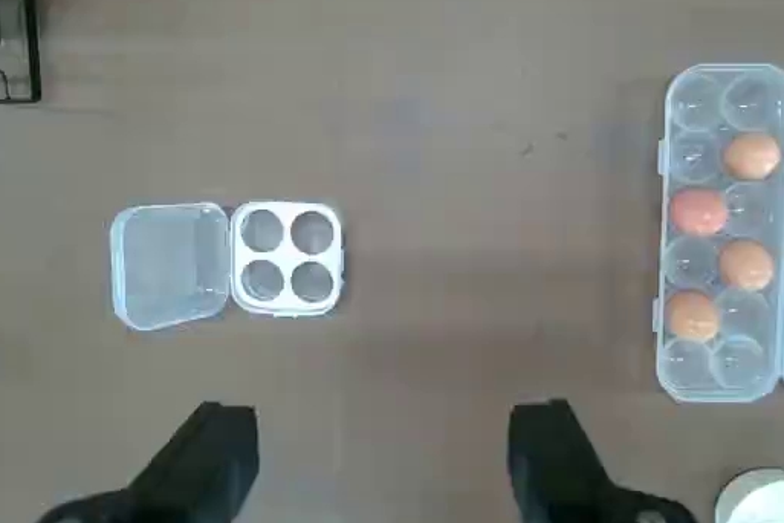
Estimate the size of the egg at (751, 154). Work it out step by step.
Actual span ≈ 4.0 cm
Opposite edges: (751, 133), (751, 179)
Span in pixels = 179 − 133 = 46 px
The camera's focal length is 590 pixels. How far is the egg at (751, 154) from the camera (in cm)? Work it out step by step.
Depth = focal length × actual span / span in pixels = 590 × 4.0 / 46 = 51.3 cm
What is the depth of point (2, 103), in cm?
56.7
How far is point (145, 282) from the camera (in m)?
0.500
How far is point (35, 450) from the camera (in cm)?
60.4
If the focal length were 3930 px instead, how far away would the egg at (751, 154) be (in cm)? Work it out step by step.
Depth = focal length × actual span / span in pixels = 3930 × 4.0 / 46 = 341.7 cm
